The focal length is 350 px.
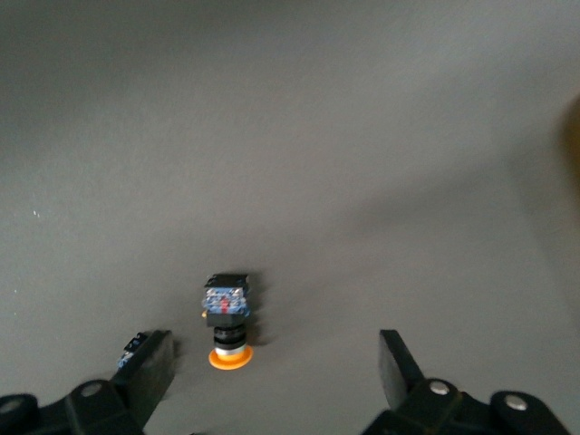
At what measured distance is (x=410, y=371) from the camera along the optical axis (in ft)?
0.379

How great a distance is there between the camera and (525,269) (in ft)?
1.006

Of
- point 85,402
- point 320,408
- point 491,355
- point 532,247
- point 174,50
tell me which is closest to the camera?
point 85,402

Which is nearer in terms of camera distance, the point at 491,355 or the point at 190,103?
the point at 190,103

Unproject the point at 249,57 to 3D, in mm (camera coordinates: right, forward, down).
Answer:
(-33, 272, -126)

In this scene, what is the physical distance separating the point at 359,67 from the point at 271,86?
0.070 meters

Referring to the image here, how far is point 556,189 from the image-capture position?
287mm

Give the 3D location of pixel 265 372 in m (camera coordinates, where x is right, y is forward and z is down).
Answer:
(-0.026, 0.347, 0.153)

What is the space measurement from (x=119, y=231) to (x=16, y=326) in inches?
6.14

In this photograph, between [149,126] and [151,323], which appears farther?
[151,323]

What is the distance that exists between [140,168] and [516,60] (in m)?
0.312

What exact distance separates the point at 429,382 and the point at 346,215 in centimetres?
20.3

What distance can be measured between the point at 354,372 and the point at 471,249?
0.160 m

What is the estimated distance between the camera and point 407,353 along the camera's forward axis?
0.126 m

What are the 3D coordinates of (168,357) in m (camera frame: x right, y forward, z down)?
(-0.053, 0.148, 0.059)

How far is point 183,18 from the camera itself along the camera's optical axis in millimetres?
267

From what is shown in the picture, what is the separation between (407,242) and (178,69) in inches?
9.35

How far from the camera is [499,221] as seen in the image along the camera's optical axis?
0.973 ft

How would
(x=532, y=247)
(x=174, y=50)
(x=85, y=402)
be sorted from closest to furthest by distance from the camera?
(x=85, y=402) → (x=174, y=50) → (x=532, y=247)

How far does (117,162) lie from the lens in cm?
29.9

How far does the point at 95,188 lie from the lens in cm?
30.6

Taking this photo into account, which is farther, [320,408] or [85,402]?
[320,408]

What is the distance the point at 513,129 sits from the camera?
0.276 m
